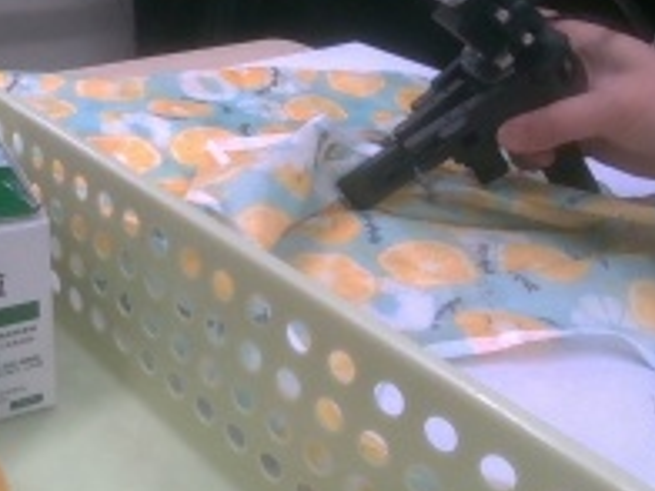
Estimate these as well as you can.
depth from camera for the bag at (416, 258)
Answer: 0.376 m
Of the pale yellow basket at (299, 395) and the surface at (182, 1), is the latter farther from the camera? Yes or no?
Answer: yes
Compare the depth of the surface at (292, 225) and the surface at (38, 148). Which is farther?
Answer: the surface at (292, 225)
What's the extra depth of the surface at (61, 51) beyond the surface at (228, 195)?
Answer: 1.334 m
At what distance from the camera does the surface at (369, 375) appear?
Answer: 0.181 m
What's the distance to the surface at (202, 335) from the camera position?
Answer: 0.221 m
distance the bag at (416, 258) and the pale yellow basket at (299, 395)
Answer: 0.187 m
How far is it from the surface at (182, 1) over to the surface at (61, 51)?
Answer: 0.329 m
